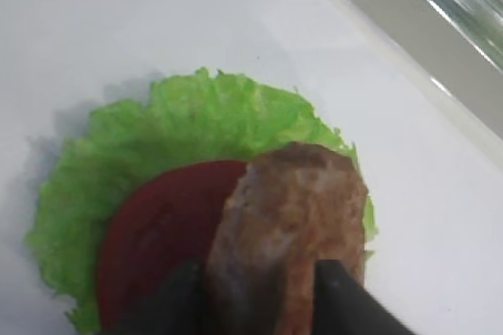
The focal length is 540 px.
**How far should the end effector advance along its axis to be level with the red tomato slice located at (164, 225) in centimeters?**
approximately 5.3 cm

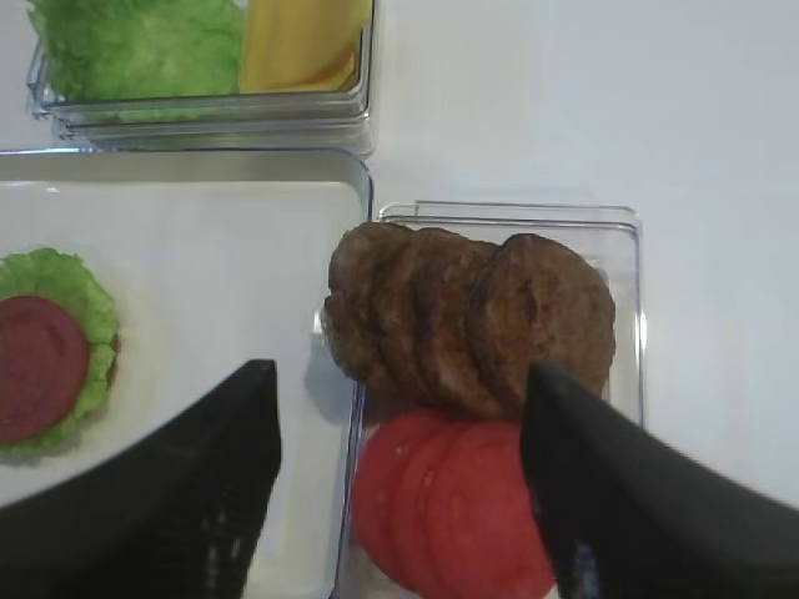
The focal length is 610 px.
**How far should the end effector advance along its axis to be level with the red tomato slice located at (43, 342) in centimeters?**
approximately 20.1 cm

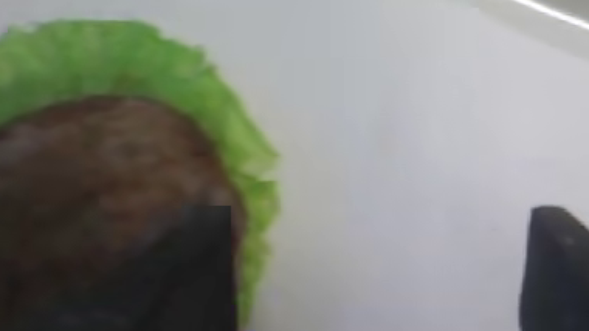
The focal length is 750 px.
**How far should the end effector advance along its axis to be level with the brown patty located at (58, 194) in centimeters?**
approximately 7.6 cm

